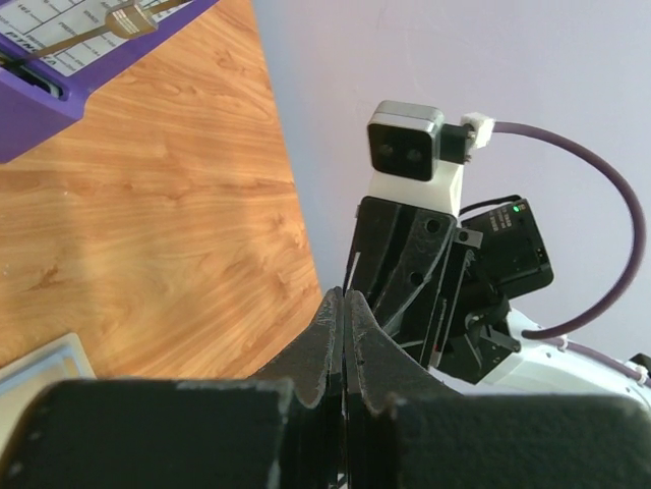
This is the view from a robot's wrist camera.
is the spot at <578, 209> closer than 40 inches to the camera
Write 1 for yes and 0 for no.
1
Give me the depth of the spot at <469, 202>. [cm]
72.6 centimetres, roughly.
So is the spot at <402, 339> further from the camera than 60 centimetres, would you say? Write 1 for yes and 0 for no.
0
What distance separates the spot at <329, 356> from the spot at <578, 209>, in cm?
I get 72.3 centimetres.
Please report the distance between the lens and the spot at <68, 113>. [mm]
It's roughly 244 millimetres from the lens.
